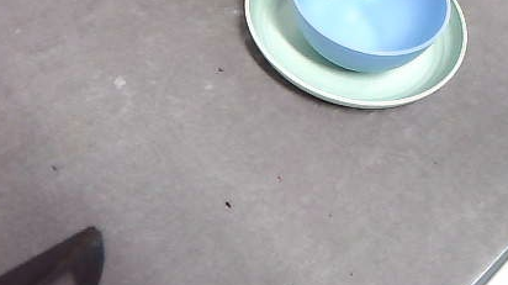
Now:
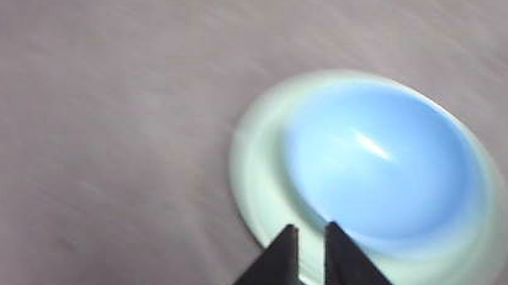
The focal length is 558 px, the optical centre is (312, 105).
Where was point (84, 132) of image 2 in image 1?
out of view
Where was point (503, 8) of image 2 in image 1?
out of view
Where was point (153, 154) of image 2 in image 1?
[36, 117]
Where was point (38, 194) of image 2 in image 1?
out of view
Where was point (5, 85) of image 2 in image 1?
out of view
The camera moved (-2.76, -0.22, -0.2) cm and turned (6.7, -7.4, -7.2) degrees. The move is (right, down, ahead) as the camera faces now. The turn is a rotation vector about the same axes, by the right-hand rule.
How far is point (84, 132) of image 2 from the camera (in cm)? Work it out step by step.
Same point in image 1: out of view, so can't triangulate
Estimated depth ≈ 44.7 cm
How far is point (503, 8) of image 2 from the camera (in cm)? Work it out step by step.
Same point in image 1: out of view, so can't triangulate
Estimated depth ≈ 61.8 cm
